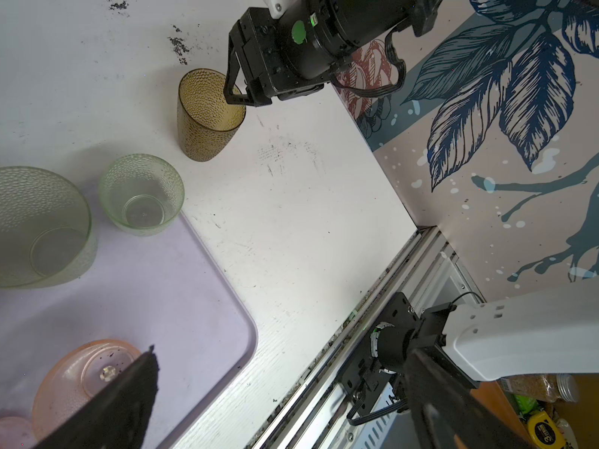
Seen from the camera, the spot at pixel (560, 125) lies at a depth of 39.6 centimeters.
Of the spot at pixel (431, 314) and the spot at pixel (424, 420), the one in front from the camera's view is the spot at pixel (424, 420).
Checking the spot at pixel (312, 78) against the spot at pixel (513, 70), the one with less depth is the spot at pixel (312, 78).
The estimated depth of the spot at pixel (273, 228) from the camera is 39.2 centimeters.
Seen from the camera, the spot at pixel (572, 217) lies at a depth of 44.4 centimeters.
A straight line from the spot at pixel (513, 70) to the spot at pixel (273, 228) would be 42.4 centimeters long.
